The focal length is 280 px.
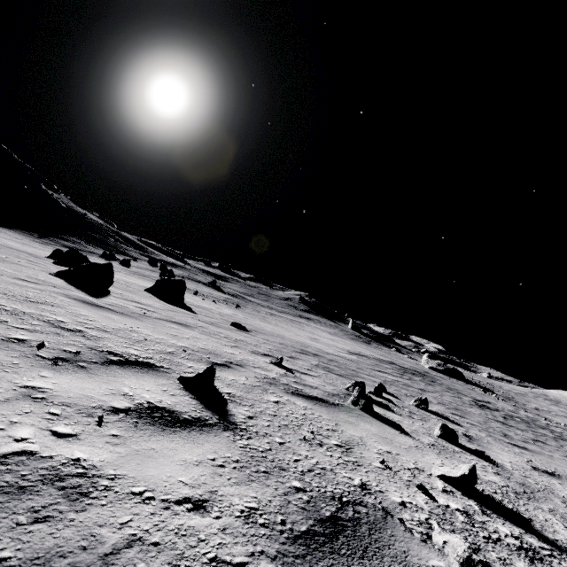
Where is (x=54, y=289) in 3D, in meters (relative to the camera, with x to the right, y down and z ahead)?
(-4.23, 0.11, 5.23)

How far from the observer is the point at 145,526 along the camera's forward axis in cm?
97

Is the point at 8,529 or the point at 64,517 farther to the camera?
the point at 64,517

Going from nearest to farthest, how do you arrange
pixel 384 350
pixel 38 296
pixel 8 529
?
pixel 8 529
pixel 38 296
pixel 384 350

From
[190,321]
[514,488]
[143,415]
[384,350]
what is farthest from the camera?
[384,350]

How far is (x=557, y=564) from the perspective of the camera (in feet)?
5.49

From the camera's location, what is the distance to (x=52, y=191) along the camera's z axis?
58500 mm

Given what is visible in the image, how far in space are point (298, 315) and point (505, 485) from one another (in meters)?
66.2

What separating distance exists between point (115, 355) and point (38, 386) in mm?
1055

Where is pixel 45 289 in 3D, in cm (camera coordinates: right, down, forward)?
(-411, 10, 490)

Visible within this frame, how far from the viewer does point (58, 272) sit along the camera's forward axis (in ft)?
24.8

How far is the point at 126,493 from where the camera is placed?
3.55 feet

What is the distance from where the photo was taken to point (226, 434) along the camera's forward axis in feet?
6.12

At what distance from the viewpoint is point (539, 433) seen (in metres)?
13.1

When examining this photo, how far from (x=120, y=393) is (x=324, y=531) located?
149cm

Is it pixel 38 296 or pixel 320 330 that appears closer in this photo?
pixel 38 296

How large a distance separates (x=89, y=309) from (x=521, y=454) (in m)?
8.06

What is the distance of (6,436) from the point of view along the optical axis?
117cm

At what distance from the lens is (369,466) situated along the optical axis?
85.3 inches

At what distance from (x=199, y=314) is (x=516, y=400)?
52.2 m

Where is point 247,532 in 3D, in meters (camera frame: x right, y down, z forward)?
(-0.14, 0.97, 1.10)

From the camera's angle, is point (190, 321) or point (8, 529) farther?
point (190, 321)

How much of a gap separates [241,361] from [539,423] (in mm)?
25715
